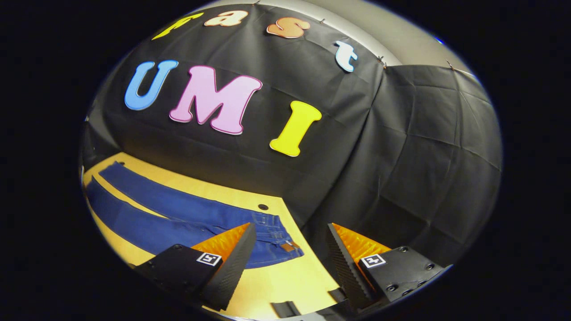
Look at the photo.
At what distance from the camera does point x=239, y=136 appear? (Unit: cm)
Close to 65.0 centimetres.

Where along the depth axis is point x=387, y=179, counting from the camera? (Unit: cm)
Around 70.4 centimetres.

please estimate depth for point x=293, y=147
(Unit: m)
Approximately 0.752 metres.

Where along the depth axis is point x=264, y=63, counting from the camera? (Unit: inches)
Somewhere near 20.5 inches.

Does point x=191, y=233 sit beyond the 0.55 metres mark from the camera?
No

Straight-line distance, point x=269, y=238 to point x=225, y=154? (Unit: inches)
About 19.2 inches, straight-line.

